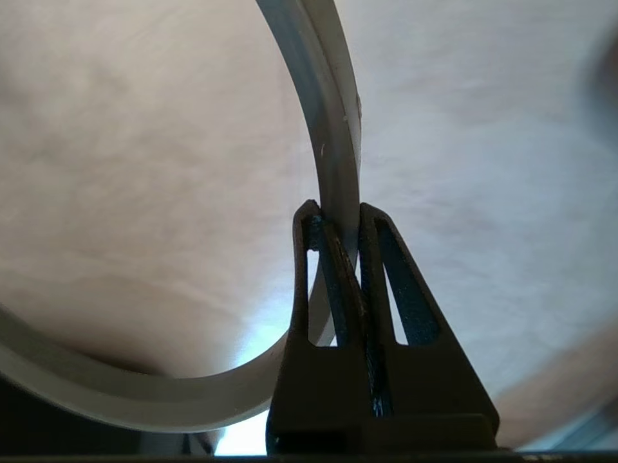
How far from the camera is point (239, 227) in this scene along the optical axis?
383 mm

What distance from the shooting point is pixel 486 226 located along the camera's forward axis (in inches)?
16.03

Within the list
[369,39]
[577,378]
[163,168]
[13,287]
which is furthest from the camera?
[577,378]

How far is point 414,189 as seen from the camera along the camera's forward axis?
36.5cm

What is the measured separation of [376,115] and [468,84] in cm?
6.9

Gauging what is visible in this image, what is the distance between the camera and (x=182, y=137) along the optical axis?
0.31 metres

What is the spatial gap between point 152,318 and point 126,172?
0.20m

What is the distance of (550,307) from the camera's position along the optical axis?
518 millimetres

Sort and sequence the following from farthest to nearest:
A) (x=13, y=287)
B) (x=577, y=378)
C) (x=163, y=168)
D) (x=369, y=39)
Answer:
(x=577, y=378) > (x=13, y=287) > (x=163, y=168) > (x=369, y=39)

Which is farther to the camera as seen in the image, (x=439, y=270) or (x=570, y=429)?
(x=570, y=429)

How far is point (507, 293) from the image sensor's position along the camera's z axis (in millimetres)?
490

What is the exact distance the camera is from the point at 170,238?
0.39m

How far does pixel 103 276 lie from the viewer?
41.3cm

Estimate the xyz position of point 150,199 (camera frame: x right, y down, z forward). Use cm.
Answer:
(-13.4, -2.7, 35.1)

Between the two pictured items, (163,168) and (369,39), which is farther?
(163,168)

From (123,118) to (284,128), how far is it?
4.51 inches

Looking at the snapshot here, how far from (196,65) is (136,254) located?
199mm

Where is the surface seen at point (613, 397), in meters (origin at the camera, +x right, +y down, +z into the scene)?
(0.540, 0.294, 0.715)

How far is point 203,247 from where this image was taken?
39.7 cm

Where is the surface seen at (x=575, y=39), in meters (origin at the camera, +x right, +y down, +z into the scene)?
(0.183, -0.133, 0.280)

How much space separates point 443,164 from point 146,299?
329mm
